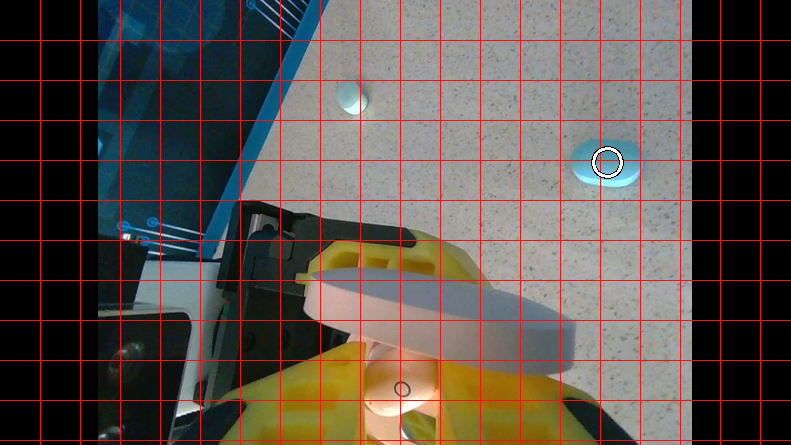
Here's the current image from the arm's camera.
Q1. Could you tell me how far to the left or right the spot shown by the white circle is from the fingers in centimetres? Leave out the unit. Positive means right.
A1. +18.8

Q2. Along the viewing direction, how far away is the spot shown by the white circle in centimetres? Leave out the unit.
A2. 32.7

